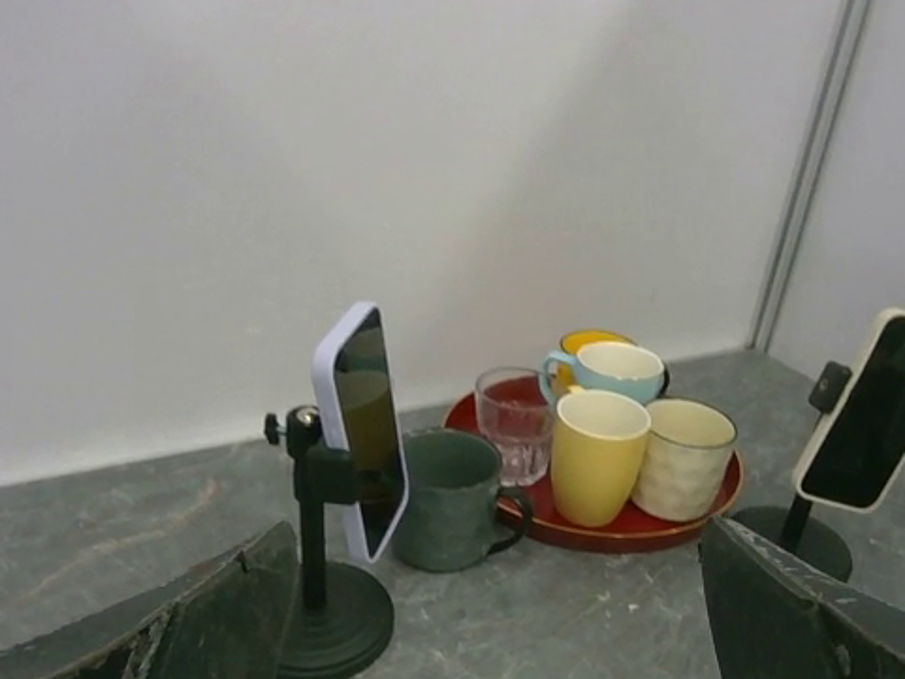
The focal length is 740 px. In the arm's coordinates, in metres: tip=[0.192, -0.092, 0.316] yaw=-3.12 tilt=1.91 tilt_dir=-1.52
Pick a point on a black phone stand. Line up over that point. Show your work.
Black phone stand: pixel (341, 619)
Where the gripper would land: below the image
Error right in the image ≈ -0.090 m
Error up in the image ≈ 0.264 m
Image right, in the arm's axes = (cos(yaw), sin(yaw)) = (cos(-3.12), sin(-3.12)) = (-1.000, -0.022)
Image up, in the arm's axes = (-sin(yaw), cos(yaw)) = (0.022, -1.000)
Move = error right × image right + error up × image up = -0.090 × (-1.000, -0.022) + 0.264 × (0.022, -1.000) = (0.096, -0.262) m
Goal = tip + move = (0.192, -0.092) + (0.096, -0.262) = (0.288, -0.354) m
Distance to move = √(0.096² + (-0.262)²) = 0.279 m
Already lined up (within 0.02 m)? 0.279 ≥ 0.02, so no
